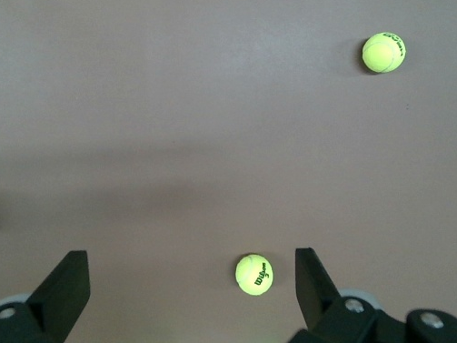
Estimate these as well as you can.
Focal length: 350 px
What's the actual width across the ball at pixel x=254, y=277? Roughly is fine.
7 centimeters.
